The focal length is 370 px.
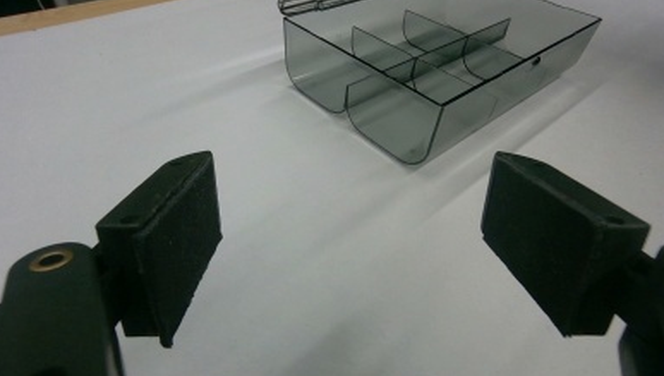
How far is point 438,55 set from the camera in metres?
0.263

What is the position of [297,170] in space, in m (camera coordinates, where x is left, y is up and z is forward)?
(0.018, 0.009, 0.200)

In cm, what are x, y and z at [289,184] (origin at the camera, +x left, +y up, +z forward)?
(2.2, 0.2, 19.3)

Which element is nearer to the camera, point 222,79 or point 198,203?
point 198,203

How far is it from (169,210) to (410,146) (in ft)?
0.473

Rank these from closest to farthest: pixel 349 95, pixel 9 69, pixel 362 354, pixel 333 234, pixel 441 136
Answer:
pixel 362 354 < pixel 333 234 < pixel 441 136 < pixel 349 95 < pixel 9 69

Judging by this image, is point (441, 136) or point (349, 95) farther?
point (349, 95)

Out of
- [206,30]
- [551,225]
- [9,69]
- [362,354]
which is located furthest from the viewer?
[206,30]

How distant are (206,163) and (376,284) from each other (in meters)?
0.091

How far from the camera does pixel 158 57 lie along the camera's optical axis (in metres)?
0.280

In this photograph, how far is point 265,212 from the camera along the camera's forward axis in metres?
0.179

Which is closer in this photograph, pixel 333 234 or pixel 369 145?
pixel 333 234

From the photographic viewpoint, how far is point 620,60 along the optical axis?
1.038 ft

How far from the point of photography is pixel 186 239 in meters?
0.083

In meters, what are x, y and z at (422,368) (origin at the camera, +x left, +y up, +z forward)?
(-0.032, -0.064, 0.131)

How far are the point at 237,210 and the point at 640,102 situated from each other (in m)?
0.292

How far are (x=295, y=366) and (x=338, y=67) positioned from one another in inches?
6.11

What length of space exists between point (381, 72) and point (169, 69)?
0.166 metres

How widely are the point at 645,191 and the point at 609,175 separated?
0.059 ft

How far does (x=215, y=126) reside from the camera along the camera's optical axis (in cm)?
22.4

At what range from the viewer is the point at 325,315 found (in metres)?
0.143

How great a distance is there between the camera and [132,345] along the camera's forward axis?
13.1 centimetres

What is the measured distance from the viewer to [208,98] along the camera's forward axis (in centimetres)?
24.5
